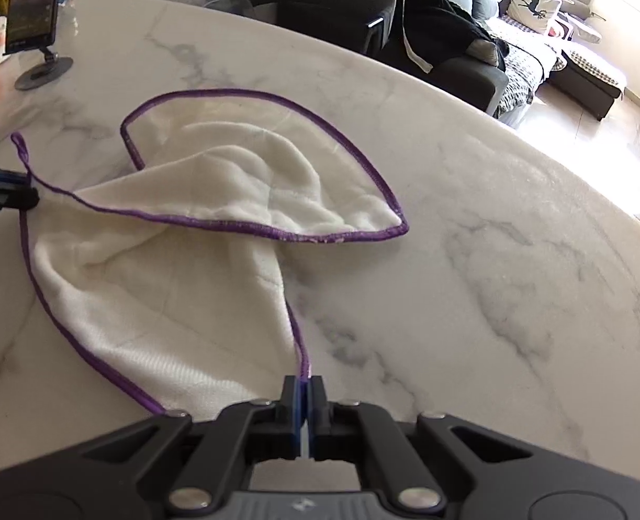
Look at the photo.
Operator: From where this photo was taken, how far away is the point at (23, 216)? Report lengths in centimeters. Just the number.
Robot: 22.0
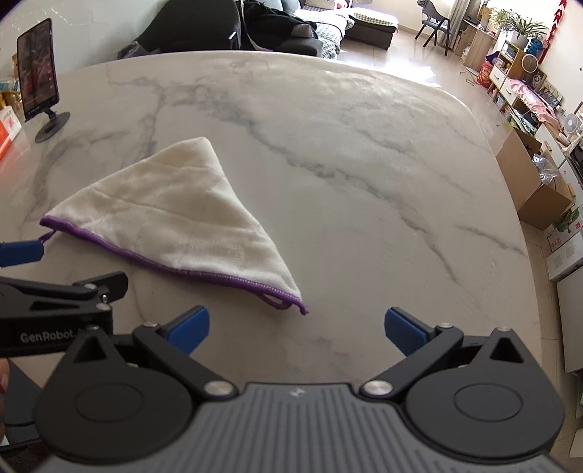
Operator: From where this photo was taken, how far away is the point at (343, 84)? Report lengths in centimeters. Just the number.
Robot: 37.1
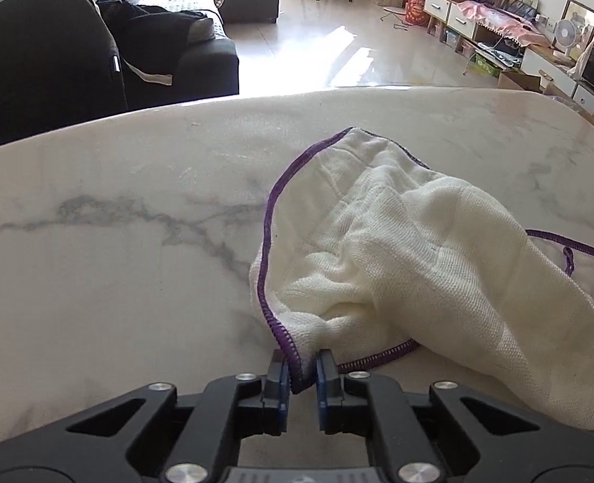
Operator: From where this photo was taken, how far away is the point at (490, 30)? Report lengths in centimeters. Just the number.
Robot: 231.9
